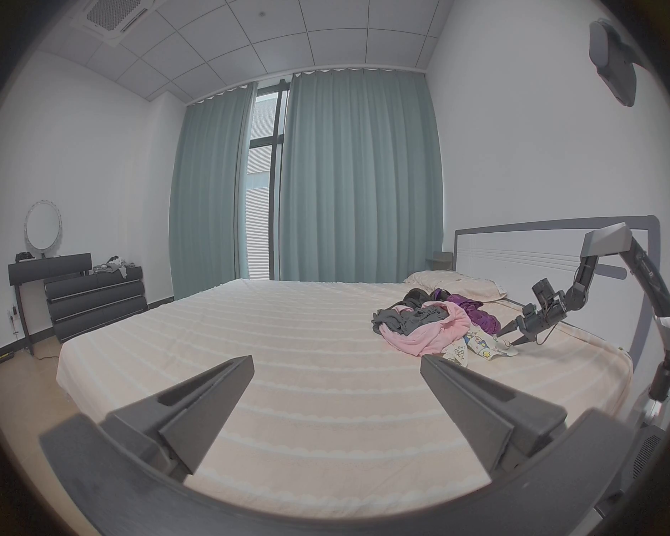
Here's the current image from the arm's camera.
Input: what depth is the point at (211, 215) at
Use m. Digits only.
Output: 1.89
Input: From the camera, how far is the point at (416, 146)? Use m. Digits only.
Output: 1.63
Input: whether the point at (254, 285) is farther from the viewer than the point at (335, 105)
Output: no
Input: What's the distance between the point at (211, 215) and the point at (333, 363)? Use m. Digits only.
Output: 2.22
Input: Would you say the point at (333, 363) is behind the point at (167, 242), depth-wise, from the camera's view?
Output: no
